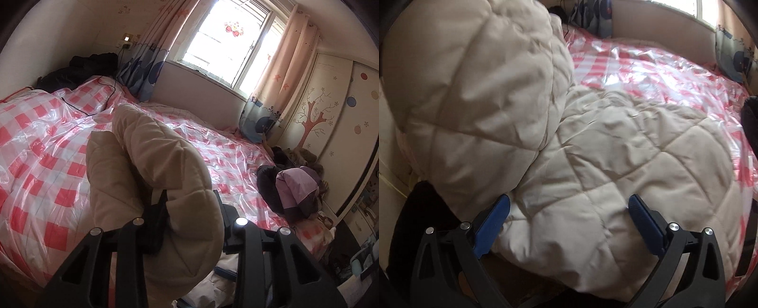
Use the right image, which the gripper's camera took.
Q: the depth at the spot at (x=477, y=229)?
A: 6.1 cm.
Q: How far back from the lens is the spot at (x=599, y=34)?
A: 77.4 cm.
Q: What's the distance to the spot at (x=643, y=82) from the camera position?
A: 37.9 cm.
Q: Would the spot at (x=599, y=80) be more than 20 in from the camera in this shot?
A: No.
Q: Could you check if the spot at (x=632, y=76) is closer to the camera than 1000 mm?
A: Yes.
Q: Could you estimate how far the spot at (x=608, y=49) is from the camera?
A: 60.9 cm.
